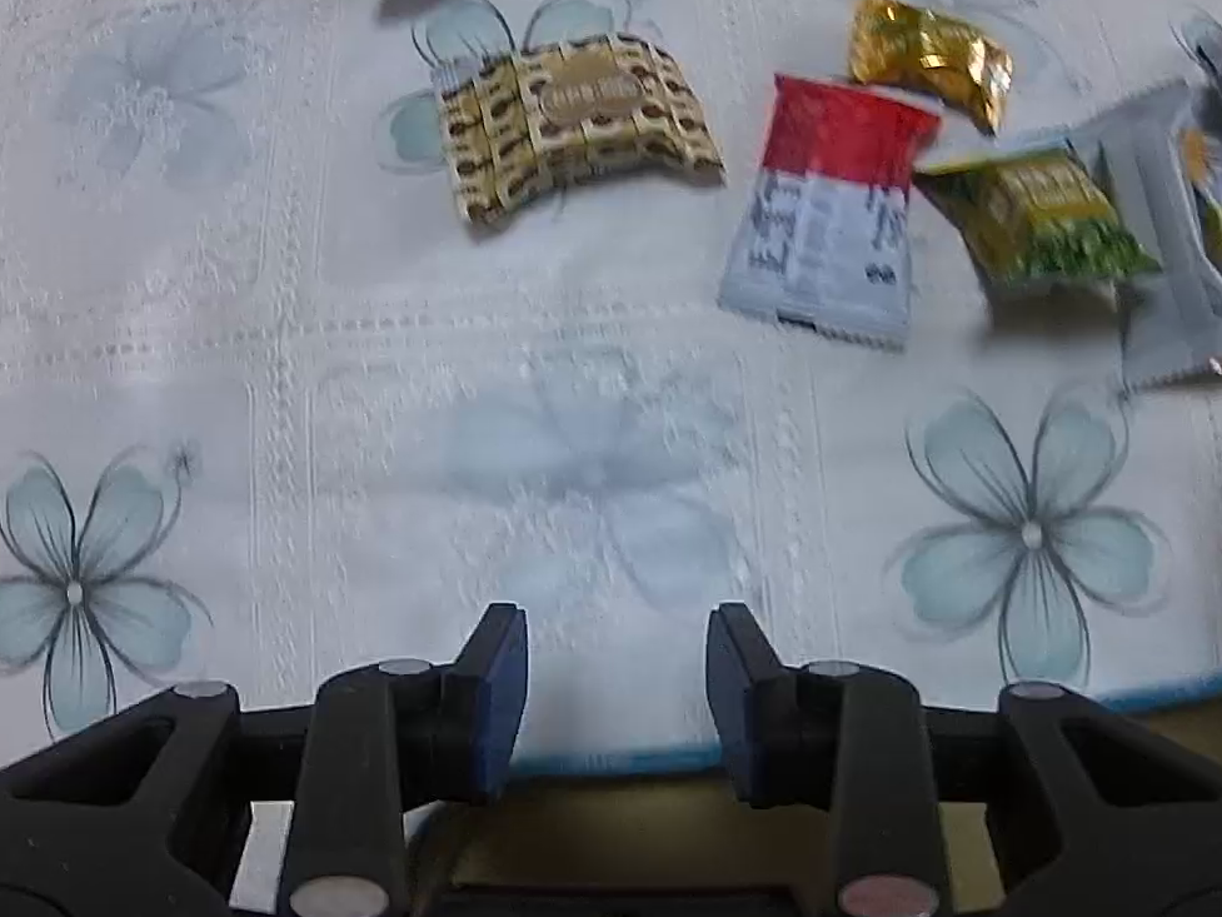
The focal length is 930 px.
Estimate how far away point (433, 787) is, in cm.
10.2
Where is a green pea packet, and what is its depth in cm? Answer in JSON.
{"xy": [1042, 214], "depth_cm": 20.7}
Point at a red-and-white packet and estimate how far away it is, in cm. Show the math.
Pixel: (829, 214)
Opposite edges: (752, 189), (907, 226)
Apparent span = √((907 − 752)² + (226 − 189)²) = 159 px
True span ≈ 4.2 cm
Distance = focal length × true span ÷ apparent span = 930 × 4.2 ÷ 159 = 24.6 cm
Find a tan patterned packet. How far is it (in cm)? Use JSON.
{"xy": [579, 126], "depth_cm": 22.9}
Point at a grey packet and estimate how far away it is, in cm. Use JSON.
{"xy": [1180, 233], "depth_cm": 21.3}
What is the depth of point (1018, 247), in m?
0.212
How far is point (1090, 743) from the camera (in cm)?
8.5
